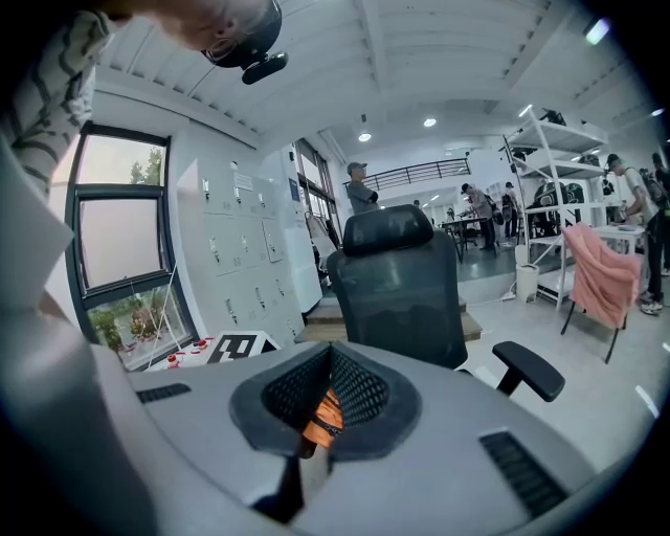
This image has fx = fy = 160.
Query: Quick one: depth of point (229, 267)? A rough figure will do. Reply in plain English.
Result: Seen from the camera, point (229, 267) lies at a depth of 105 cm.
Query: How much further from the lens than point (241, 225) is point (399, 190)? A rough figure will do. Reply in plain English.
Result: Depth-wise, point (399, 190) exceeds point (241, 225) by 338 cm.
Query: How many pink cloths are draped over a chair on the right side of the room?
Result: There is one pink cloth draped over a chair.
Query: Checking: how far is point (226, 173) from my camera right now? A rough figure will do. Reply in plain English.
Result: The depth of point (226, 173) is 106 cm.
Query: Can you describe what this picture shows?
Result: A wide-angle view over a gripper shows a dark mesh office chair in a bright white room with lockers, a window, shelves and several people in the background.
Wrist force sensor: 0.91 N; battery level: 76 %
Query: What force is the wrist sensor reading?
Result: The wrist force sensor reads 0.91 N.
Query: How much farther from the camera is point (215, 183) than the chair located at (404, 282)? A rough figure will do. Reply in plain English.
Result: The difference in camera distance, point (215, 183) minus the chair located at (404, 282), is 39 cm.
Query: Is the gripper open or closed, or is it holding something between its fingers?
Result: The gripper's fingers are partly open, with a gap between them where something orange can be seen.
